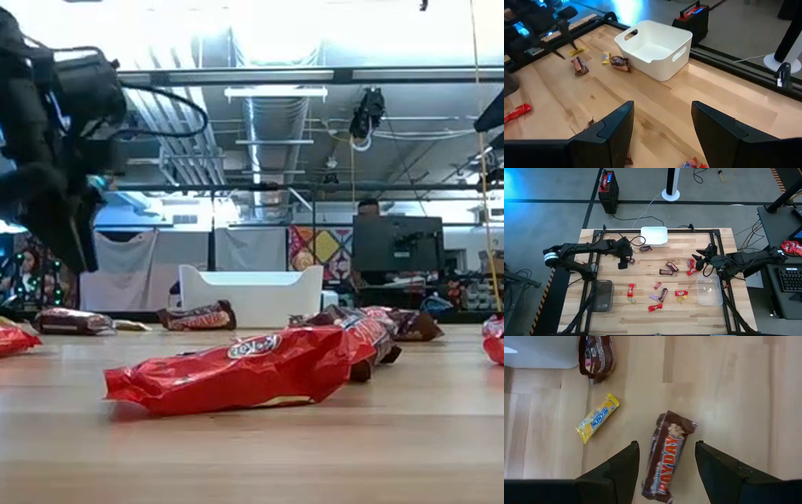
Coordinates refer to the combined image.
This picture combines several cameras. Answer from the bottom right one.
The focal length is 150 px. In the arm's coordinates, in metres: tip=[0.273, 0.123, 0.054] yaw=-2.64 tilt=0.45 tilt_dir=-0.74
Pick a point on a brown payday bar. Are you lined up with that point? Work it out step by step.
Brown payday bar: pixel (666, 458)
Spot straight below the gripper: (671, 444)
Error right in the image ≈ -0.005 m
Error up in the image ≈ -0.014 m
Image right, in the arm's axes = (cos(yaw), sin(yaw)) = (cos(-2.64), sin(-2.64)) = (-0.877, -0.481)
Image up, in the arm's axes = (-sin(yaw), cos(yaw)) = (0.481, -0.877)
Move = error right × image right + error up × image up = -0.005 × (-0.877, -0.481) + (-0.014) × (0.481, -0.877) = (-0.002, 0.015) m
New position = tip + move = (0.273, 0.123) + (-0.002, 0.015) = (0.271, 0.138) m
Length of the move = √((-0.002)² + 0.015²) = 0.015 m
Lined up (within 0.02 m)? 0.015 < 0.02, so yes
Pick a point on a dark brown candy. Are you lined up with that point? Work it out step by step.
Dark brown candy: pixel (597, 357)
Spot straight below the gripper: (671, 444)
Error right in the image ≈ -0.079 m
Error up in the image ≈ 0.093 m
Image right, in the arm's axes = (cos(yaw), sin(yaw)) = (cos(-2.64), sin(-2.64)) = (-0.877, -0.481)
Image up, in the arm's axes = (-sin(yaw), cos(yaw)) = (0.481, -0.877)
Move = error right × image right + error up × image up = -0.079 × (-0.877, -0.481) + 0.093 × (0.481, -0.877) = (0.114, -0.044) m
New position = tip + move = (0.273, 0.123) + (0.114, -0.044) = (0.387, 0.079) m
Length of the move = √(0.114² + (-0.044)²) = 0.122 m
Lined up (within 0.02 m)? 0.122 ≥ 0.02, so no
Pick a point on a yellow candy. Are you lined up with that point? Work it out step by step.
Yellow candy: pixel (597, 417)
Spot straight below the gripper: (671, 444)
Error right in the image ≈ -0.086 m
Error up in the image ≈ 0.029 m
Image right, in the arm's axes = (cos(yaw), sin(yaw)) = (cos(-2.64), sin(-2.64)) = (-0.877, -0.481)
Image up, in the arm's axes = (-sin(yaw), cos(yaw)) = (0.481, -0.877)
Move = error right × image right + error up × image up = -0.086 × (-0.877, -0.481) + 0.029 × (0.481, -0.877) = (0.089, 0.016) m
New position = tip + move = (0.273, 0.123) + (0.089, 0.016) = (0.362, 0.139) m
Length of the move = √(0.089² + 0.016²) = 0.090 m
Lined up (within 0.02 m)? 0.090 ≥ 0.02, so no
